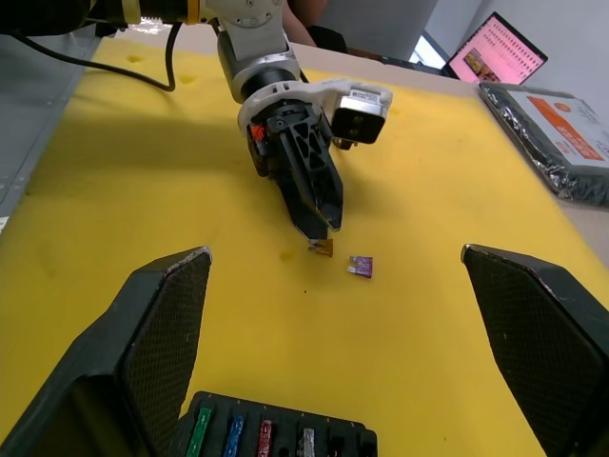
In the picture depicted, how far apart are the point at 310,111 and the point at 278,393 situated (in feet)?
0.641

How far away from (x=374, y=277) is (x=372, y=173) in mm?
131

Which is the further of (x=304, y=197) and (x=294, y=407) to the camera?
(x=304, y=197)

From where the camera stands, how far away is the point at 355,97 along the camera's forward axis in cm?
30.1

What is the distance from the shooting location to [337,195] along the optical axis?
0.265 meters

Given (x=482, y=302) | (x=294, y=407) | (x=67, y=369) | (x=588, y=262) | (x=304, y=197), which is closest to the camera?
(x=67, y=369)

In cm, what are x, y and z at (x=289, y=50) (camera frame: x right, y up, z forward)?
(-1.4, 14.5, 30.6)

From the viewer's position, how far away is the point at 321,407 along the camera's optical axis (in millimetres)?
202

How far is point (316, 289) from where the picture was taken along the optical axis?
0.256 meters

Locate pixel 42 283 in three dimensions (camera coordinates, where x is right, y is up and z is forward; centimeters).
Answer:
(-14.8, -3.0, 20.8)

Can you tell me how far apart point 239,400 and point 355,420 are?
67mm

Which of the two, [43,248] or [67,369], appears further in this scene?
[43,248]

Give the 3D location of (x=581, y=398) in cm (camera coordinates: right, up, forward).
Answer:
(4.5, -2.8, 6.2)

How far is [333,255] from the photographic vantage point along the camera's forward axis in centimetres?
28.1

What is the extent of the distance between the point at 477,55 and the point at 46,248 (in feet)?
3.608

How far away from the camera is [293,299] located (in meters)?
0.245

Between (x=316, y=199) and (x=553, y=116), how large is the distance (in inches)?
20.58

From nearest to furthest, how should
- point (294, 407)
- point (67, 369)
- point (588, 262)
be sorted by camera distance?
point (67, 369) < point (294, 407) < point (588, 262)

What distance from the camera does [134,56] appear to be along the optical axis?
400mm

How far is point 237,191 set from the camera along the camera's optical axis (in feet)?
0.984

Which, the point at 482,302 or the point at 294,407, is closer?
the point at 482,302

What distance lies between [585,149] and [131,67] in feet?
1.955

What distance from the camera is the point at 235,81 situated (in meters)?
0.298
